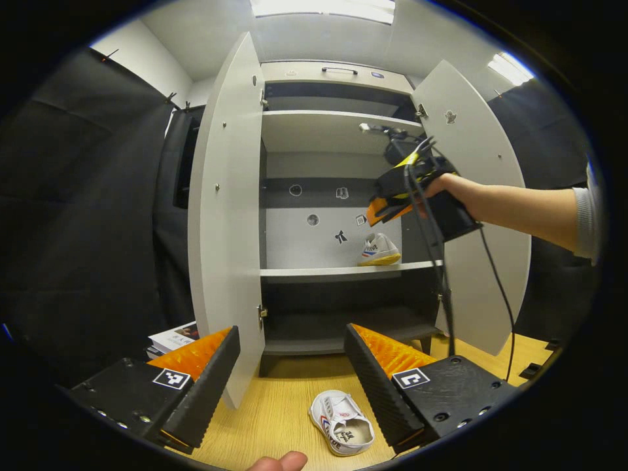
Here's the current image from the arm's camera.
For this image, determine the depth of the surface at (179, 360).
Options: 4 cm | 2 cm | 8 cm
8 cm
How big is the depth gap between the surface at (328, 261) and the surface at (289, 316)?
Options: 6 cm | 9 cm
9 cm
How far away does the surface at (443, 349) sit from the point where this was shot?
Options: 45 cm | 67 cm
45 cm
